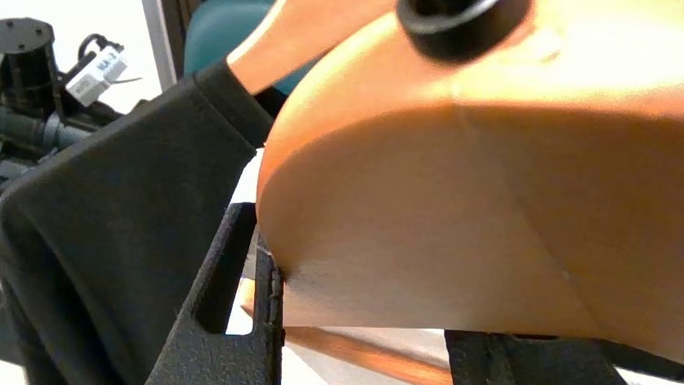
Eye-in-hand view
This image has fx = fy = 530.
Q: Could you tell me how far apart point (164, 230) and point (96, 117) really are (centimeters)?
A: ~20.8 centimeters
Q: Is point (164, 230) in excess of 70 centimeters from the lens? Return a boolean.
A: false
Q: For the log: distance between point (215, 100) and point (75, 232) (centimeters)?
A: They're about 11.2 centimeters apart.
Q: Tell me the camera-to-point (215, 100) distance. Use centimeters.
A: Its depth is about 25.9 centimeters.
